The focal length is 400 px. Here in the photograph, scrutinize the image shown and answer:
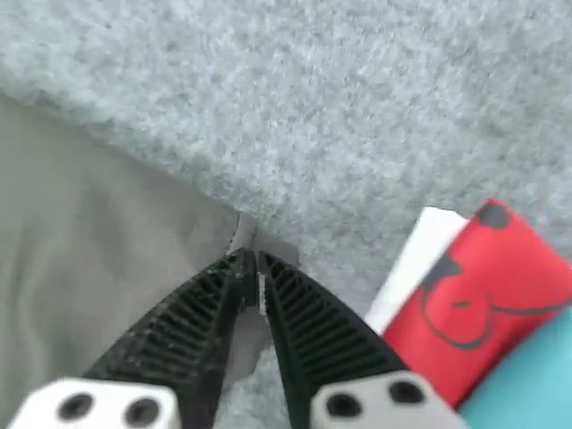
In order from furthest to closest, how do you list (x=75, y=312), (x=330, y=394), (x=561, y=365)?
1. (x=75, y=312)
2. (x=561, y=365)
3. (x=330, y=394)

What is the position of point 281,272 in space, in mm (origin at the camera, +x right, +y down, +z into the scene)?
(0, 19, 122)

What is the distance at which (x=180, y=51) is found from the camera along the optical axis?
14.0 cm

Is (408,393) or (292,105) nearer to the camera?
(408,393)

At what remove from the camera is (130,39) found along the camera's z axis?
137 mm

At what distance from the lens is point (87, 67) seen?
137 millimetres

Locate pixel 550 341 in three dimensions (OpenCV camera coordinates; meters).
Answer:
(0.081, 0.040, 0.121)

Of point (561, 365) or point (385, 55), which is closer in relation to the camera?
point (561, 365)

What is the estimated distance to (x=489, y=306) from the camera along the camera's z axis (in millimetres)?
145

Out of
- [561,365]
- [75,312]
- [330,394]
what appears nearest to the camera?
[330,394]

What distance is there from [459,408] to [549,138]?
11.2 cm

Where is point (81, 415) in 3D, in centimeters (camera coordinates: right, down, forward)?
(-3.6, 3.8, 7.4)

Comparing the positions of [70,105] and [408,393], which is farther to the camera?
[70,105]

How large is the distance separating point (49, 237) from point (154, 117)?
0.05 meters

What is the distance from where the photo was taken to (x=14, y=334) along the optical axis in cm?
13.4

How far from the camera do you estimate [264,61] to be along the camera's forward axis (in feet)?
0.47

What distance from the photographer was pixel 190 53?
140 mm

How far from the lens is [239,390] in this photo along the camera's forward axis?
0.546 ft

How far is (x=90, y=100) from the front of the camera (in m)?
0.14

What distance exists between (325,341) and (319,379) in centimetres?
1.0

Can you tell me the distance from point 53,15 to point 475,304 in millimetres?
173

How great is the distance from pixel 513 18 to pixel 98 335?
0.19m

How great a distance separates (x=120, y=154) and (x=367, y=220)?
0.09 metres
